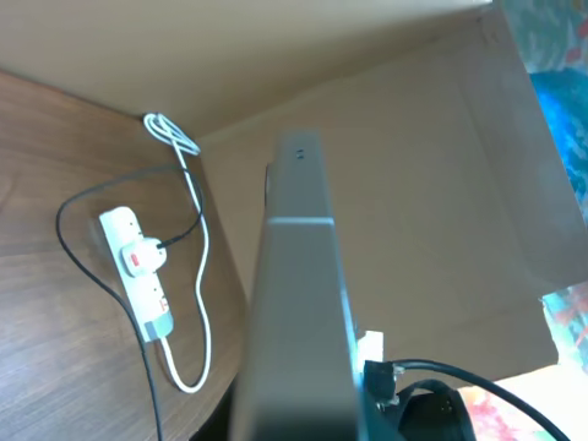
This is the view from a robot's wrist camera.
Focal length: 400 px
Which of the two, the spot at x=30, y=191 or the spot at x=482, y=252, is further from the camera? Reply in plain English.
The spot at x=482, y=252 is further.

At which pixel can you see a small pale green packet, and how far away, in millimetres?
I can't see the small pale green packet here.

What distance is the brown cardboard wall at pixel x=431, y=184 from the camera at? Reply in plain English.
Maybe 872 mm.

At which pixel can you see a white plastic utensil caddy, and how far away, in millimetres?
There isn't a white plastic utensil caddy in this view.

